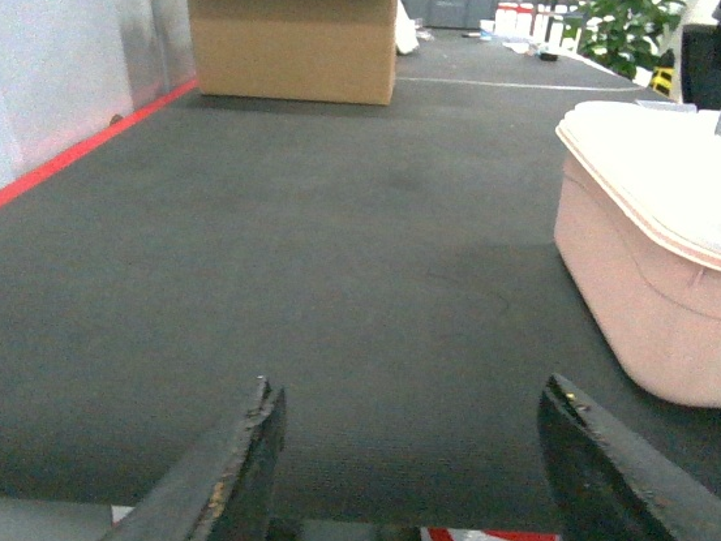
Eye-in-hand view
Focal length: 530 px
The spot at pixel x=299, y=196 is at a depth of 74.7 centimetres.
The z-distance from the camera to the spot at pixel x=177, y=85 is 136.8 centimetres.
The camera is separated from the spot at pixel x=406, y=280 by 55.5 centimetres.
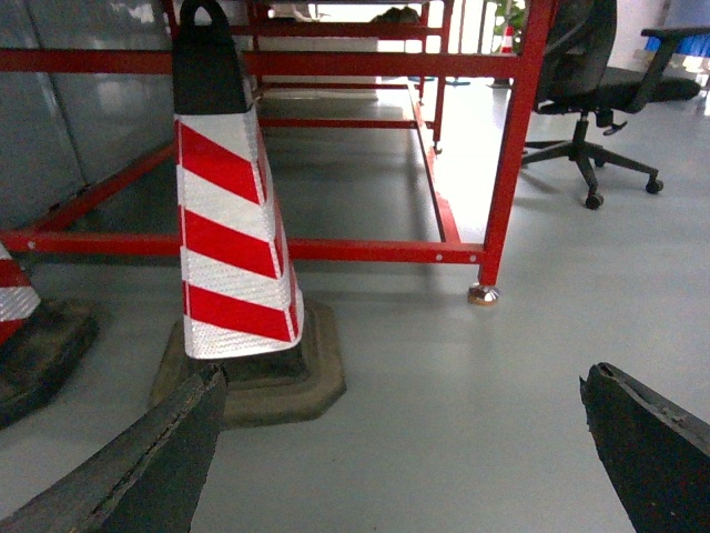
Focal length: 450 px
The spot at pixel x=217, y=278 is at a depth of 74.3 centimetres.
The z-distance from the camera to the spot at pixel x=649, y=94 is 151.2 centimetres.
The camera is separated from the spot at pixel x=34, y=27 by 133.1 centimetres.
